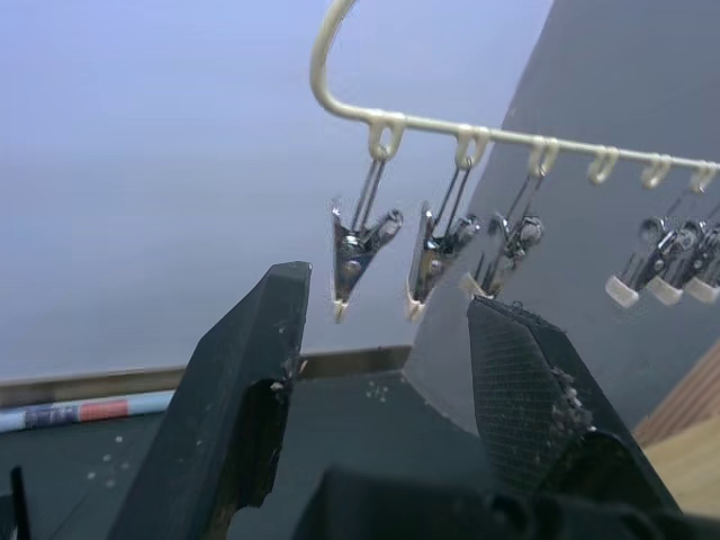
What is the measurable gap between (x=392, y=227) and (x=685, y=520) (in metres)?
0.133

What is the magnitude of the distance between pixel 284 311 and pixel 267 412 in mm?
18

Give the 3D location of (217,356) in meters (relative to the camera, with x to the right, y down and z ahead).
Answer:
(-0.022, 0.013, 0.069)

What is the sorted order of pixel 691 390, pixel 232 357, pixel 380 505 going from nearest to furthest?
pixel 380 505, pixel 232 357, pixel 691 390

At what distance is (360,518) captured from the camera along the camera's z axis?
0.043 metres

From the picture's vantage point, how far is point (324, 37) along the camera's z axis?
0.191 m

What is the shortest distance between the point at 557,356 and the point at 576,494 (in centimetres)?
2.1

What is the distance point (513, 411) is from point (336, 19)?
0.589ft

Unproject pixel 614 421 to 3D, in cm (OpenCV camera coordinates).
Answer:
(3.6, 2.2, 6.4)

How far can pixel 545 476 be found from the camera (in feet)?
0.218

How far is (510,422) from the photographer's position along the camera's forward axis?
7.8 centimetres

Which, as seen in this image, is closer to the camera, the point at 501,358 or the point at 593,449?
the point at 593,449

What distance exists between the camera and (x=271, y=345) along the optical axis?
69 millimetres

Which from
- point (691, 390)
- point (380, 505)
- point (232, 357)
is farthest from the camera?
point (691, 390)

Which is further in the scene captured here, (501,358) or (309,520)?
(501,358)

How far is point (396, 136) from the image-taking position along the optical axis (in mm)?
176

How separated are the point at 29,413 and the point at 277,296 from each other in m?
0.947

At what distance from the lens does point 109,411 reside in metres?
0.851

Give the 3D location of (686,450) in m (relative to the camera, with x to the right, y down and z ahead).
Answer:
(0.259, 0.143, 0.352)

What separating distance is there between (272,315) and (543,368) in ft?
0.149

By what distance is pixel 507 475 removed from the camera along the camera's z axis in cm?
7.4

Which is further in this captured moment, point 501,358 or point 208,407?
point 501,358

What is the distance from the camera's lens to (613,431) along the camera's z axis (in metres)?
0.062
